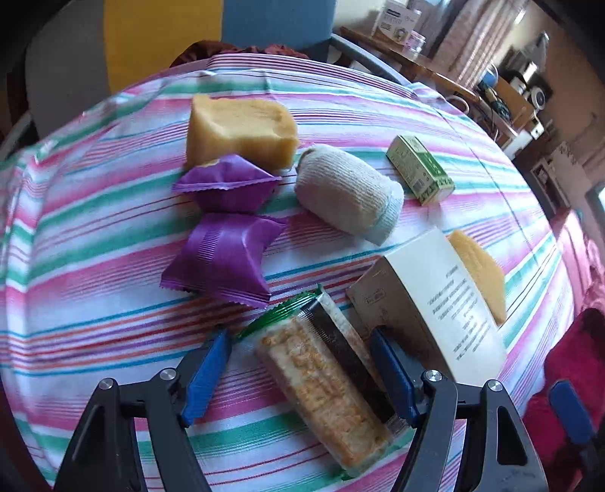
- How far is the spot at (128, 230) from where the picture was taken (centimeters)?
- 12.9 centimeters
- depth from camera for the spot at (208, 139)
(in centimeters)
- 12.1 centimeters
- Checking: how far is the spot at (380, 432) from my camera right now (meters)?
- 0.093 meters
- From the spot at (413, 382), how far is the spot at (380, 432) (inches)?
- 1.9 inches
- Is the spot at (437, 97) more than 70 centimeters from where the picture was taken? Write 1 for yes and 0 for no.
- 0
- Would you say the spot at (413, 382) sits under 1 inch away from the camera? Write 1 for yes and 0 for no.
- 0
